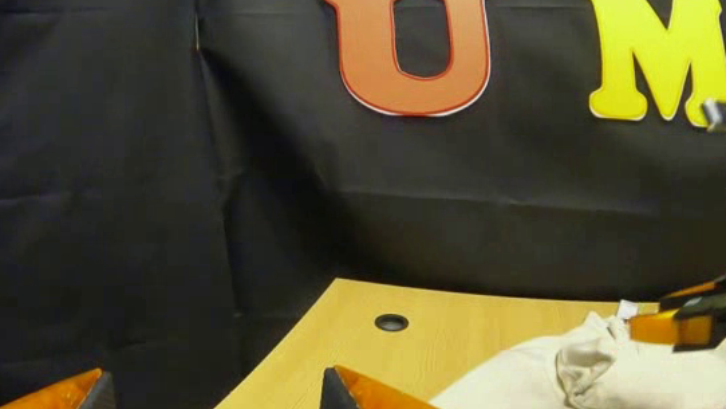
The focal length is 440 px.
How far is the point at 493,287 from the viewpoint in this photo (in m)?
0.741

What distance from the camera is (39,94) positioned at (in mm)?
492

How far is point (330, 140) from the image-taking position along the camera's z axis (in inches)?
29.30

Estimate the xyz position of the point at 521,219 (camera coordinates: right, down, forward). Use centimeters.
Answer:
(27.5, 2.8, 70.0)

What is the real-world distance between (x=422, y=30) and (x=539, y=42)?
7.99 inches

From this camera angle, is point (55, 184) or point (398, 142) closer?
point (55, 184)

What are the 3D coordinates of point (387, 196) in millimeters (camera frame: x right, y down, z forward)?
(44, -16, 749)

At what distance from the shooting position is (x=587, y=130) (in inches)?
24.96

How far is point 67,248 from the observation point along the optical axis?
0.561 metres

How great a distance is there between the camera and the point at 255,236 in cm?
82.6

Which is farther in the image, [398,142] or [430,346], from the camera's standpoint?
[398,142]

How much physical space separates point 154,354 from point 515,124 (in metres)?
0.802

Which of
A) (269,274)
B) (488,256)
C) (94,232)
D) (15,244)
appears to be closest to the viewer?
(15,244)

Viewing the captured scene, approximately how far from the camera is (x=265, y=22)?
27.61 inches

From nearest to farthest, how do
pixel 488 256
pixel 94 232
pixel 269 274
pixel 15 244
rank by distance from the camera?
pixel 15 244
pixel 94 232
pixel 488 256
pixel 269 274

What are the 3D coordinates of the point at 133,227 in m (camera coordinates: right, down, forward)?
(-0.386, 0.046, 0.649)

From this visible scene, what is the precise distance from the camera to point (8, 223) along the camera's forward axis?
48.1cm

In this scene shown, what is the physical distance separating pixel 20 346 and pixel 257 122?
2.077 ft

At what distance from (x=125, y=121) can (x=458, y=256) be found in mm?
632

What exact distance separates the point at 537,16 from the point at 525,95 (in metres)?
0.154

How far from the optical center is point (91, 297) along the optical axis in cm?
60.4

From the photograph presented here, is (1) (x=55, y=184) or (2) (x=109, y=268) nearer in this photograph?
(1) (x=55, y=184)

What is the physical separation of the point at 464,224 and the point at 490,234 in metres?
0.052
